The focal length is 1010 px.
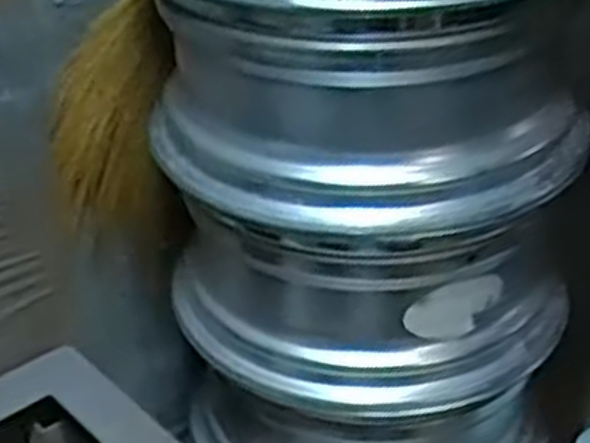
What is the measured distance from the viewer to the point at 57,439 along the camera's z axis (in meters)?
1.172

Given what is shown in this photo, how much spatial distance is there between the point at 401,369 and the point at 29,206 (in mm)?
427

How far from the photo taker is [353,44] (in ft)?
2.585

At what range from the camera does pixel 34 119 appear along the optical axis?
3.408 feet

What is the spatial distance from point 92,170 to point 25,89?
0.127 meters

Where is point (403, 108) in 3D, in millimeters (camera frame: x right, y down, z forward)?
(89, -93, 840)

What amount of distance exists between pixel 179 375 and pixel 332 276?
40.6 centimetres

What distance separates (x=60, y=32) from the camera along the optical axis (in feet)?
3.377

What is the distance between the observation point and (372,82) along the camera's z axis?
0.811m

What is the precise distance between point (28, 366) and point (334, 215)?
44.7cm

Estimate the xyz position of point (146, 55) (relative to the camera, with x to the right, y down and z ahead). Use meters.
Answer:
(-0.158, -0.175, 1.069)

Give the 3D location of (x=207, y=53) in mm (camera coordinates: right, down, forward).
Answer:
(-76, -144, 867)

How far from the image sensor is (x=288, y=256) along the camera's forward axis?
3.089ft

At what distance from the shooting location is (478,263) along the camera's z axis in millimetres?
908

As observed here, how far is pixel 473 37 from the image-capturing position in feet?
2.654

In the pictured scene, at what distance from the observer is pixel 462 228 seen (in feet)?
2.809

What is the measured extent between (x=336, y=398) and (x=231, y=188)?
0.240 m
